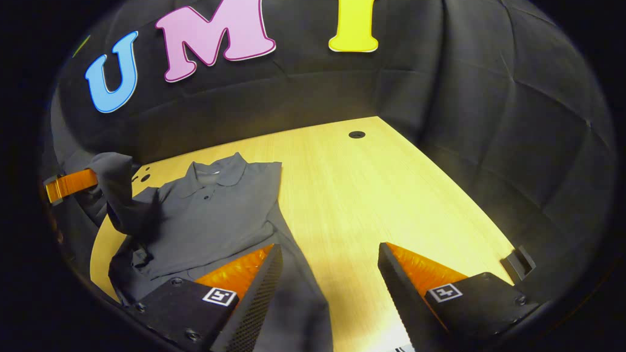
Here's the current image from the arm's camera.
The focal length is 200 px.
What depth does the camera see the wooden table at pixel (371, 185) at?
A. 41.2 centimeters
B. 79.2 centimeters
A. 41.2 centimeters
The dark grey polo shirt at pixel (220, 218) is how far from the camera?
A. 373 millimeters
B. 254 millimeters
A. 373 millimeters
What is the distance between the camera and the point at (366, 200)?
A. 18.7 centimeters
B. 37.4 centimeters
B. 37.4 centimeters
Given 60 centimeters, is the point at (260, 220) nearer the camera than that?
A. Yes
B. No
A. Yes
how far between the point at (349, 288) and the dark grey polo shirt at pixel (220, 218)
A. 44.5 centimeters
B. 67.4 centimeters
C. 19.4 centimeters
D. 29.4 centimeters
D. 29.4 centimeters
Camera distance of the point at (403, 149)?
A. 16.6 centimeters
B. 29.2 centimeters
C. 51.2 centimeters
C. 51.2 centimeters
